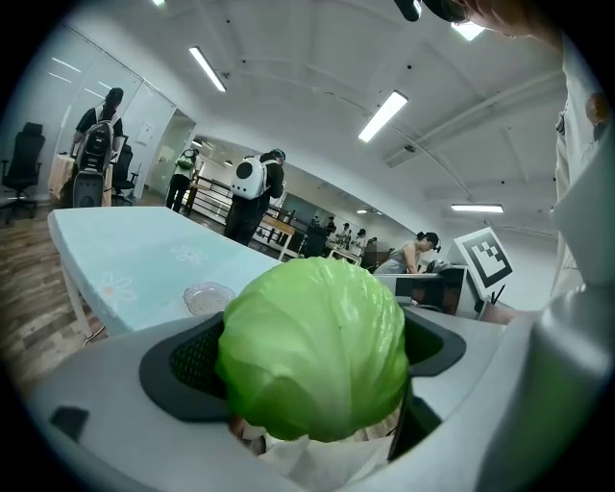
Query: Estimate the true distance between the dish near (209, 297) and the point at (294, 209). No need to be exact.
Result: 4.4 m
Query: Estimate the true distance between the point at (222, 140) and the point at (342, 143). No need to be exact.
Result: 3.0 m
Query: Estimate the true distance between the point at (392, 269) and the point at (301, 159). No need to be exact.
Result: 3.0 m
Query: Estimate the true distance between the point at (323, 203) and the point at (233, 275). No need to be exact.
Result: 4.3 m
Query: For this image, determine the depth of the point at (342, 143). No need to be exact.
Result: 3.0 m
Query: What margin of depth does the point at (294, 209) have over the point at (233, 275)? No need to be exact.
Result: 4.0 m
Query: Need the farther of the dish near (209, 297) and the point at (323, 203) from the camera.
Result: The point at (323, 203)
